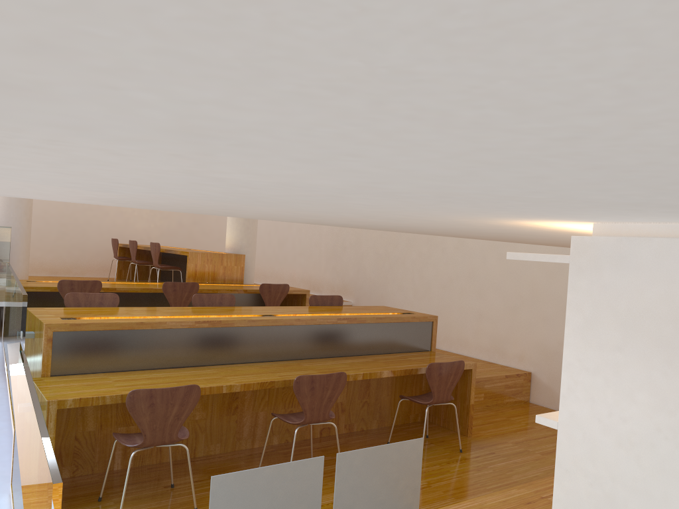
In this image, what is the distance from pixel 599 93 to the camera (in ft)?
0.91

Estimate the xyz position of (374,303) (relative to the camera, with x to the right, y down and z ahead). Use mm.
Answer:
(487, 691, 8223)

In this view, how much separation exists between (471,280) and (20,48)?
6.75 meters

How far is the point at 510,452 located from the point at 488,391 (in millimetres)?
1242

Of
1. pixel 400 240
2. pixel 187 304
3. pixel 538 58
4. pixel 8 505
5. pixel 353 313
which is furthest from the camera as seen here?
pixel 400 240

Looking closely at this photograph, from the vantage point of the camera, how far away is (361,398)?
4739 millimetres

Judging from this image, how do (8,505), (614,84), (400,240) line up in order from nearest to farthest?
(614,84)
(8,505)
(400,240)

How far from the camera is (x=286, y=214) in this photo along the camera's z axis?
5.25 ft

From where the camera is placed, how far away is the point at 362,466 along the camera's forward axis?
236cm

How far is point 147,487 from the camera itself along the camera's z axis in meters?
3.42

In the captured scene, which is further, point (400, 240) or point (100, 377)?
point (400, 240)

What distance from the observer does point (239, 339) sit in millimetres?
4144

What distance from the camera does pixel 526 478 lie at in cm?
395

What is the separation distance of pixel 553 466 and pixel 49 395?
3.35m

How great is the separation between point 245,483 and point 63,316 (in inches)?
88.1

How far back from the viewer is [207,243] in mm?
11175

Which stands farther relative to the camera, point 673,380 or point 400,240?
point 400,240

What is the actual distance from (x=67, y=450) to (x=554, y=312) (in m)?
4.51

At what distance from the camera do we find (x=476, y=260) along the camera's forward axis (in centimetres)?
675

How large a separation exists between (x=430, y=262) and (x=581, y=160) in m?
6.97

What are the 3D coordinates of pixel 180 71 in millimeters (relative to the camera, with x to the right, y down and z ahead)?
(-78, -89, 288)

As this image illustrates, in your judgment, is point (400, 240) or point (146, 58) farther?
point (400, 240)

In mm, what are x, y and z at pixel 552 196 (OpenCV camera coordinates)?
(264, -72, 730)
